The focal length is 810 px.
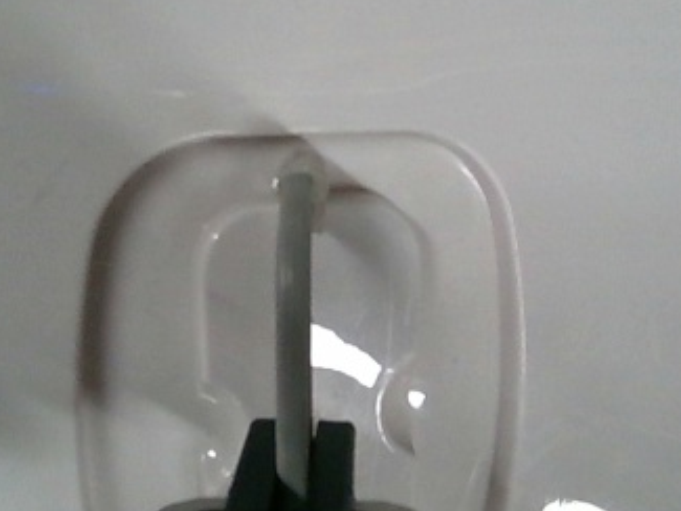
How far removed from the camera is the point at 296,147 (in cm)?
18.1

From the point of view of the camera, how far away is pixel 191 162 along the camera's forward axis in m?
0.18

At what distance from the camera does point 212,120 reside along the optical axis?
0.18 m

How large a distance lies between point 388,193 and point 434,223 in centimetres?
1.3

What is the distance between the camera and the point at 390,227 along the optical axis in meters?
0.19

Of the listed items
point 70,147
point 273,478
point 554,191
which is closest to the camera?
point 273,478

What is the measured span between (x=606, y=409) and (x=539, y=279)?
39mm

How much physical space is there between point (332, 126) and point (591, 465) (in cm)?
11.0

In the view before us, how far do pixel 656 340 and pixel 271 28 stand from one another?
0.401 feet

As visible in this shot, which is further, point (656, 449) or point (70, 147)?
point (656, 449)

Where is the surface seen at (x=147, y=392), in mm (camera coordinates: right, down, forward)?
(-44, 31, 188)

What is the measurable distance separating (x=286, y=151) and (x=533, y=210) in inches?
2.39

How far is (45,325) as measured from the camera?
17.9 cm

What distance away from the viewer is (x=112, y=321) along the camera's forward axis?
0.600 feet

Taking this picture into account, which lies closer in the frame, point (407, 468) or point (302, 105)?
point (302, 105)

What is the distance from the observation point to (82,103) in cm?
17.0

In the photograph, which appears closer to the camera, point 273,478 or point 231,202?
point 273,478

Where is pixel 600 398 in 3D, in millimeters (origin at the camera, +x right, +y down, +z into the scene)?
(65, 36, 206)

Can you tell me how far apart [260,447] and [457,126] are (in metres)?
0.08

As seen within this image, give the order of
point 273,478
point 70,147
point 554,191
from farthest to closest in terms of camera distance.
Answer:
point 554,191
point 70,147
point 273,478

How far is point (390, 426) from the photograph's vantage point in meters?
0.20

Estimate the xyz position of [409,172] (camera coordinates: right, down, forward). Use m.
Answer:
(0.016, -0.019, 0.188)

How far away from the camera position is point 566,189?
193mm
